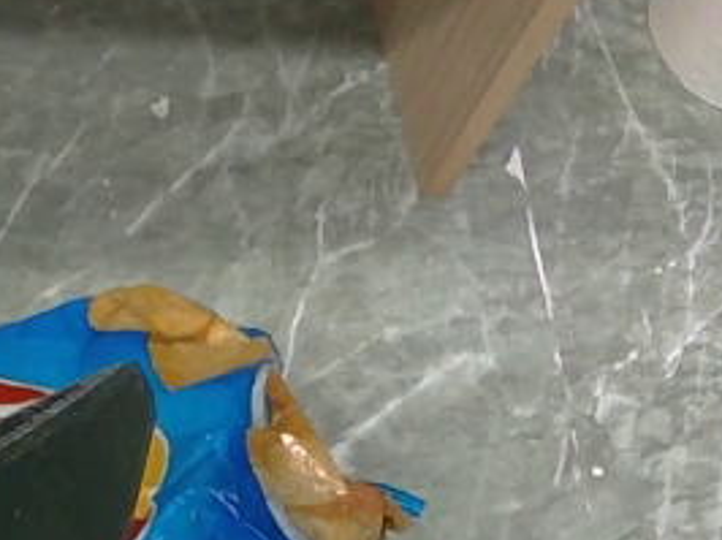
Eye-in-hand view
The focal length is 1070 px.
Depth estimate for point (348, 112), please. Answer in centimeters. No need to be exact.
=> 53 centimeters.
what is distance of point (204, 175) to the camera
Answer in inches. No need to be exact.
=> 19 inches.
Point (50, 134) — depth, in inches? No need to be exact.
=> 19 inches.
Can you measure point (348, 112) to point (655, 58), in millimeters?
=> 205 millimeters.
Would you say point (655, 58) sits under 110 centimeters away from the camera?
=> Yes.
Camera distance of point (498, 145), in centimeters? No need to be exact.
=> 55 centimeters.
